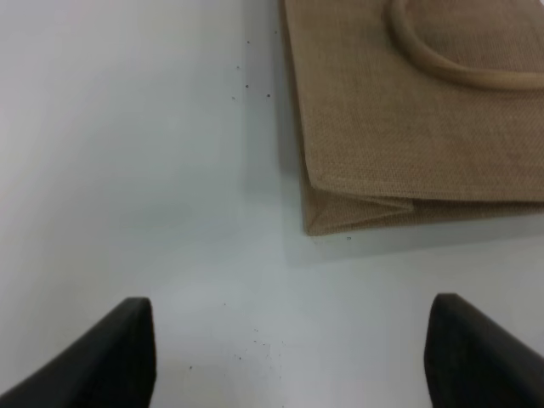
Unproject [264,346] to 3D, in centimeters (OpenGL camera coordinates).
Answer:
(-0.6, -7.1, -26.3)

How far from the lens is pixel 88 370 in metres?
0.088

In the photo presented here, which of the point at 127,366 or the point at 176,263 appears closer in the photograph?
the point at 127,366

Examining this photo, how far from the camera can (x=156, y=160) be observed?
1.052 feet

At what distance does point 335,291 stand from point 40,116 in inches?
8.68

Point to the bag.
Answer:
(399,144)

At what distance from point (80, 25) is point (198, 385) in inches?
10.84

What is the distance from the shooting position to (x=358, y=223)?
0.297 m

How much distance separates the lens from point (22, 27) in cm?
37.9

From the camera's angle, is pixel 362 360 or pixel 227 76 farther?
pixel 227 76

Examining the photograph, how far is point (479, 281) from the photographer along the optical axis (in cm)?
28.2

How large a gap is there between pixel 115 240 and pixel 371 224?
5.76 inches

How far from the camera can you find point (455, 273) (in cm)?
28.4

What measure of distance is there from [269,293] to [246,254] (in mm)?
27

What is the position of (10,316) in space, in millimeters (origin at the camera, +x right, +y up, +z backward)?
(-138, -57, -271)

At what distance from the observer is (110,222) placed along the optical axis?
0.980ft

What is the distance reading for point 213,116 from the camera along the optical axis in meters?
0.339

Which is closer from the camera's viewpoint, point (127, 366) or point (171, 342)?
point (127, 366)
